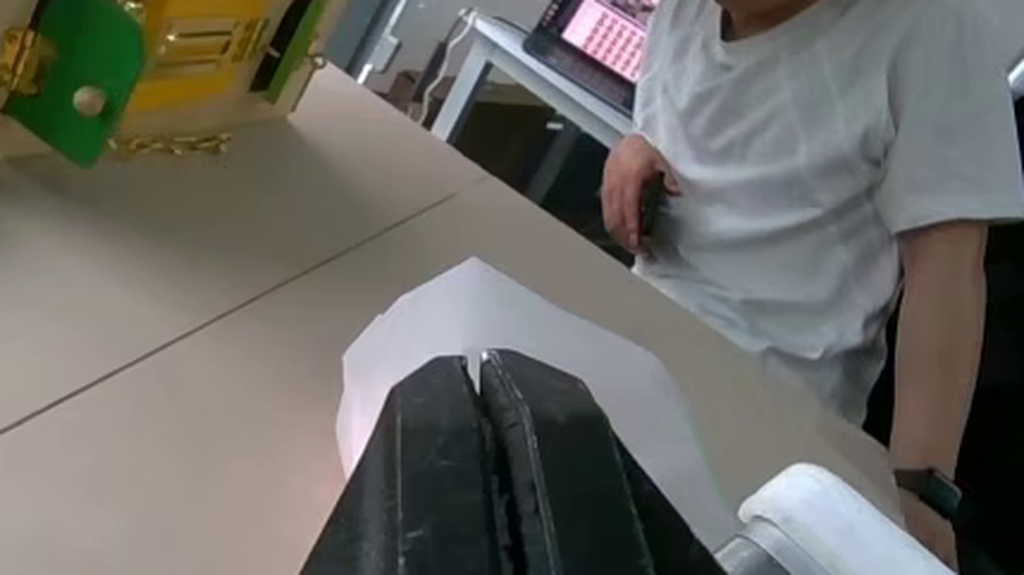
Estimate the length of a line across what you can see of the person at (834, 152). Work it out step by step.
Actual span ≈ 44.5 cm
Opposite edges: (634, 113), (1023, 190)
Span in pixels = √((1023 - 634)² + (190 - 113)²) = 397 px
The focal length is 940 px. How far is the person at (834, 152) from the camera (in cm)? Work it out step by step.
Distance = focal length · actual span / span in pixels = 940 · 44.5 / 397 = 105.4 cm
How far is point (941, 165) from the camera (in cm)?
91.2
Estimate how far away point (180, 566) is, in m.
0.293
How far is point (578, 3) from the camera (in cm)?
165.8
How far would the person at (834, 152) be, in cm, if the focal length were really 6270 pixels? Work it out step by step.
Distance = focal length · actual span / span in pixels = 6270 · 44.5 / 397 = 702.8 cm
